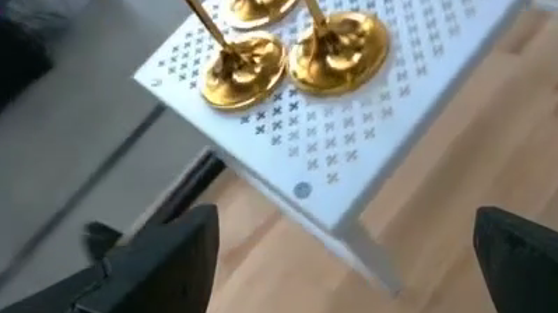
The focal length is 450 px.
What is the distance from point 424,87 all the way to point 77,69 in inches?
103.66

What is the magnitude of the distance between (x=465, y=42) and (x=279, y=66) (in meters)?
0.12

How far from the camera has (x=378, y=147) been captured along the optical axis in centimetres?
25.3

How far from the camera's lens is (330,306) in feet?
1.27

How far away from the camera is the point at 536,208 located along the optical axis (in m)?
0.35

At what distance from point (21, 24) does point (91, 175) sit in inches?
49.36

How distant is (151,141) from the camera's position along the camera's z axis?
195.9 centimetres

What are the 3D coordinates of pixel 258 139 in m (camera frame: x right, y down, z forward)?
(-0.013, -0.011, 0.299)

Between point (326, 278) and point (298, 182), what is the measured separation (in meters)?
0.17

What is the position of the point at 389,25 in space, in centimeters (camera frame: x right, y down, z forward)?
(7.5, -8.8, 30.1)

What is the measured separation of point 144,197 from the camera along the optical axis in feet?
5.91

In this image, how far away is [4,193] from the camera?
7.373ft

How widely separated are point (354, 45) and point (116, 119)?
6.703ft

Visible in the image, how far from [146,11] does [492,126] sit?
8.206ft

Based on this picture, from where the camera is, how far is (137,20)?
2562mm

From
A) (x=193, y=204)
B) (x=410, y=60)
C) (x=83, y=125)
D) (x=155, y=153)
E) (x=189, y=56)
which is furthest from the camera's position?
(x=83, y=125)

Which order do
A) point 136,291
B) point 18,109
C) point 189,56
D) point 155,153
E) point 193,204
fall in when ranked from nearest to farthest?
point 136,291
point 189,56
point 193,204
point 155,153
point 18,109

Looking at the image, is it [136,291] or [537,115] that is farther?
[537,115]

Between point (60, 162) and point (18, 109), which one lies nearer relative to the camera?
point (60, 162)

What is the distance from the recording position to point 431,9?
29.1cm

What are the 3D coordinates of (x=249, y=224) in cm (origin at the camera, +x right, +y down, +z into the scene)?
(-3.0, 7.0, 47.4)

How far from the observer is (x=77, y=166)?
2.10 metres

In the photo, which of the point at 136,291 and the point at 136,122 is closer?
the point at 136,291
